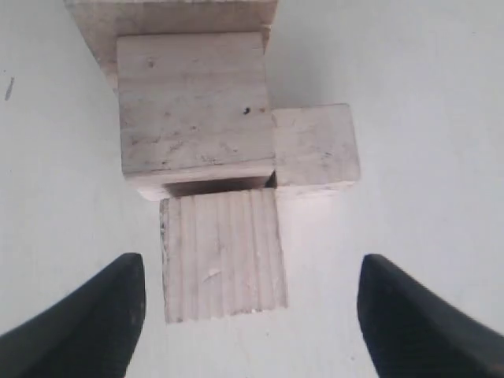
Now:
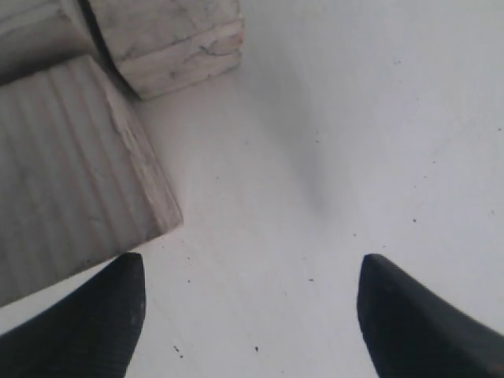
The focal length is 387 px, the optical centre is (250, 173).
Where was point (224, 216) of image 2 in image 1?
[302, 295]
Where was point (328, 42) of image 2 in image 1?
[400, 189]
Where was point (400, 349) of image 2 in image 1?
on the gripper
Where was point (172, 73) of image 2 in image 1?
[299, 193]
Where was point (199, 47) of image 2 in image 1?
[325, 186]
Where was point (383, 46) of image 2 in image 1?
[437, 202]
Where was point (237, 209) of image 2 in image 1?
[313, 292]
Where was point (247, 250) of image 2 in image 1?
[314, 325]
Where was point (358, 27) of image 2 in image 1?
[422, 184]
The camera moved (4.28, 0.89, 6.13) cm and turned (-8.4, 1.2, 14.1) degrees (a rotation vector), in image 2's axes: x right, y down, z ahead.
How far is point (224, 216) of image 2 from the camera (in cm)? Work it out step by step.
In image 1: (302, 295)
Lens distortion: small
Without the rotation = (302, 295) rotated by (8.4, -1.2, -14.1) degrees = (313, 221)
Parallax in x = 313 − 224 = 89 px
Pixels from centre = 313 − 250 = 63 px
Depth = (focal length × move right − pixels from centre × move ahead) ÷ parallax = (387 × 4.28 − 63 × 6.13) ÷ 89 = (1656.36 − 386.19) ÷ 89 = 1270.17 ÷ 89 = 14.3 cm
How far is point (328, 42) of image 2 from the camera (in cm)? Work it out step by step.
In image 1: (400, 189)
Lens distortion: small
Without the rotation = (400, 189) rotated by (8.4, -1.2, -14.1) degrees = (385, 96)
Parallax in x = 385 − 328 = 57 px
Pixels from centre = 385 − 250 = 135 px
Depth = (focal length × move right − pixels from centre × move ahead) ÷ parallax = (387 × 4.28 − 135 × 6.13) ÷ 57 = (1656.36 − 827.55) ÷ 57 = 828.81 ÷ 57 = 14.5 cm
